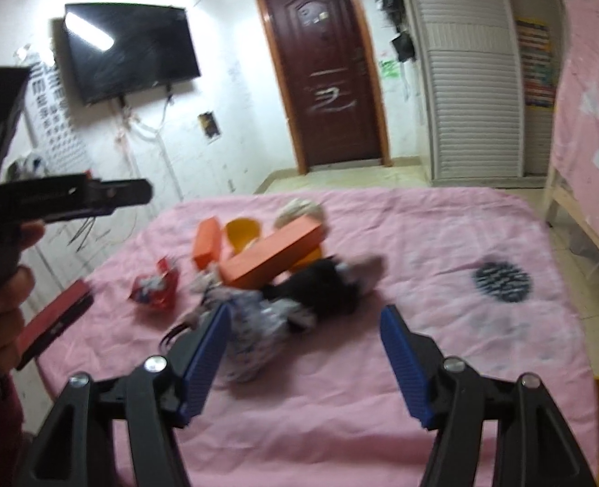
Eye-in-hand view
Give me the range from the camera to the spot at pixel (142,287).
It's 24.3cm away.

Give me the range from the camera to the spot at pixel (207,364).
It's 8.5cm away.

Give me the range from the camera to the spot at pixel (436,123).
It's 165.7cm away.

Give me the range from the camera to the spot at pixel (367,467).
It's 10.8cm away.

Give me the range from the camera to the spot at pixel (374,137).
It's 247.6cm away.

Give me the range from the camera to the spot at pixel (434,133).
It's 170.4cm away.

